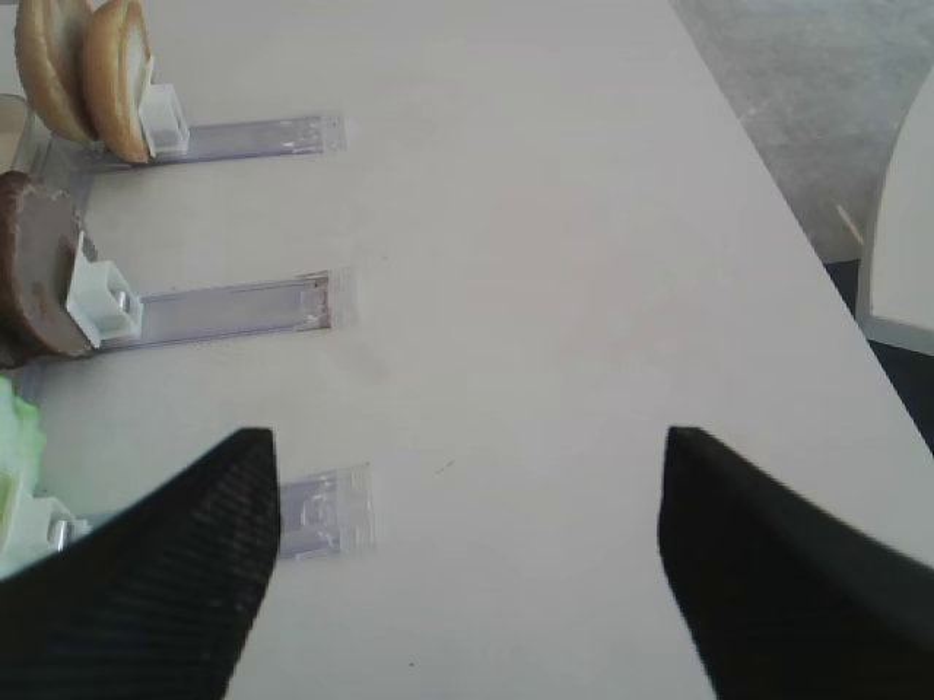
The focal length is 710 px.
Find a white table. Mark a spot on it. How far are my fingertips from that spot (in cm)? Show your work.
Where the fingertips would meet: pixel (468, 473), depth ≈ 12.2 cm
White table: pixel (556, 220), depth ≈ 38.3 cm
Forward = object depth − fingertip depth = 38.3 − 12.2 = 26.1 cm
Right of the fingertips ≈ 4.7 cm
Down from the fingertips ≈ -8.3 cm
Distance = √(forward² + right² + down²) = √(26.1² + 4.7² + (-8.3)²) = 27.8 cm
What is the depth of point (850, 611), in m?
0.068
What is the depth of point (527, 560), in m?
0.275
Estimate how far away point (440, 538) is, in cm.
27.8
